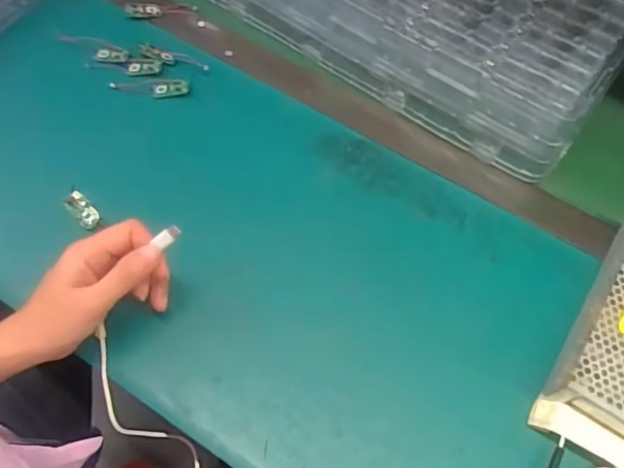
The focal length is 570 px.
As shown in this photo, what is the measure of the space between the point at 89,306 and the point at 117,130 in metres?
0.20

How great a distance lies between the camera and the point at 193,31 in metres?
0.60

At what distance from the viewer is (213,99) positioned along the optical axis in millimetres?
562

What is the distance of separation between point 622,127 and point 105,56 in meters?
0.51

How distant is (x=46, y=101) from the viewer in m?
0.54

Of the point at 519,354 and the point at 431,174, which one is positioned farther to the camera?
the point at 431,174

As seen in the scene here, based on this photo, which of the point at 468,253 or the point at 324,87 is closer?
the point at 468,253

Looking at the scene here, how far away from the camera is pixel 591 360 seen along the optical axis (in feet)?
1.31

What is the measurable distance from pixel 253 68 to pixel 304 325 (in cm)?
27.6

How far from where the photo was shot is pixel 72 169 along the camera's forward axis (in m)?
0.51

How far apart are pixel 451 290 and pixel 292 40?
0.31 metres

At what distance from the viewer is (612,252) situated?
50.0 centimetres

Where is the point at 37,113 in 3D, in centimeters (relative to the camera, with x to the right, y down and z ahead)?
(-25.7, -11.3, 53.9)

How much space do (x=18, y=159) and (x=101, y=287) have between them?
19.5cm

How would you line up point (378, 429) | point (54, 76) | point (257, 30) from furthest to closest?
point (257, 30) > point (54, 76) > point (378, 429)

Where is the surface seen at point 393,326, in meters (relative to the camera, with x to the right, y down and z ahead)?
(0.066, 0.076, 0.468)

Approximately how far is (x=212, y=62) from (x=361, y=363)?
331mm

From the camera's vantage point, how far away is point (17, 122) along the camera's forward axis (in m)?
0.53

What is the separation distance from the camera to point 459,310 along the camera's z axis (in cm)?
47.0

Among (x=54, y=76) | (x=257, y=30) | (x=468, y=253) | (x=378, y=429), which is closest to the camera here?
(x=378, y=429)

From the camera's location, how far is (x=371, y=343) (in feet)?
1.51

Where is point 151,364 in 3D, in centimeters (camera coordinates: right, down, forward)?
(-12.1, 9.9, 43.3)

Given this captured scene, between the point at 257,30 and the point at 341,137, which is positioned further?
the point at 257,30
